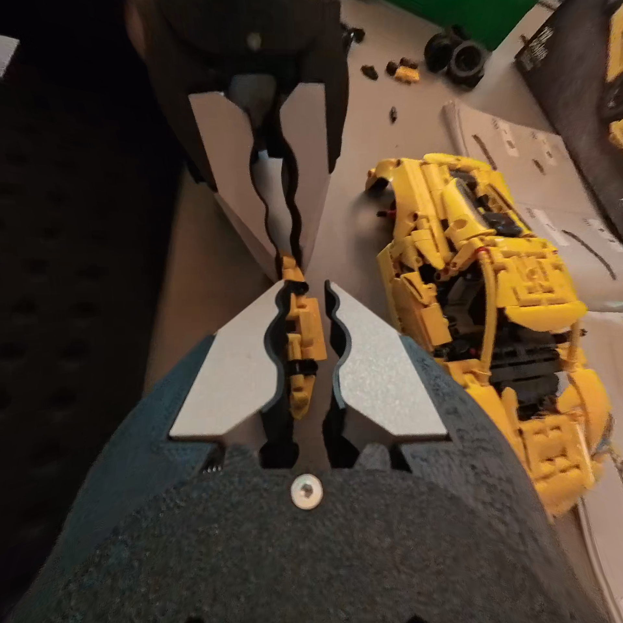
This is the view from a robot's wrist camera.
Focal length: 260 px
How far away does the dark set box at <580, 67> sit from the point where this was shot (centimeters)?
34.5

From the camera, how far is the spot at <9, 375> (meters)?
0.115

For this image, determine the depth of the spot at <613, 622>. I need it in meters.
0.175

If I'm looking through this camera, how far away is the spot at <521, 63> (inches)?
15.9

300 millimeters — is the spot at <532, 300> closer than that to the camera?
Yep.

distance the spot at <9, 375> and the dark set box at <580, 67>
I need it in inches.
25.3

